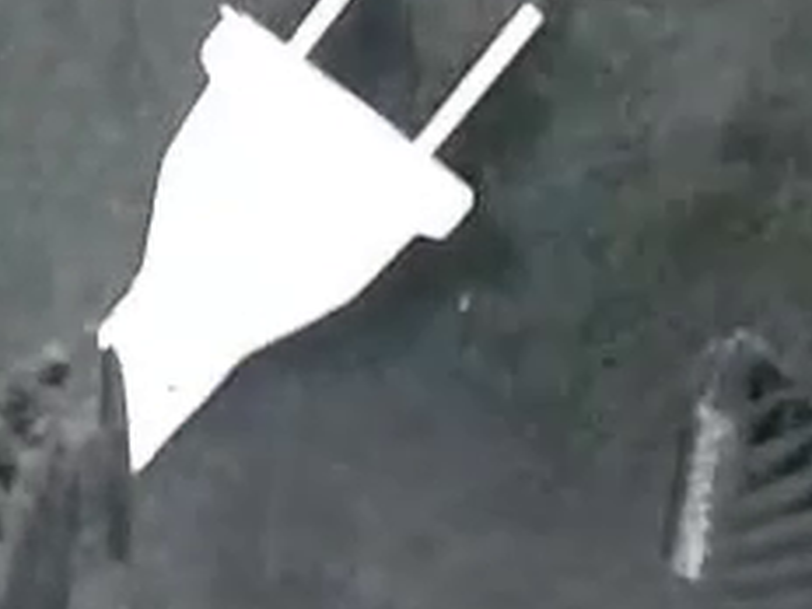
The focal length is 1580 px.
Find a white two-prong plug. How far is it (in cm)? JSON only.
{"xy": [288, 204], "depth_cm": 12.9}
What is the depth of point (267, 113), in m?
0.129
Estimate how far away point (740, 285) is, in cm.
13.1
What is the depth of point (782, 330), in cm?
13.2
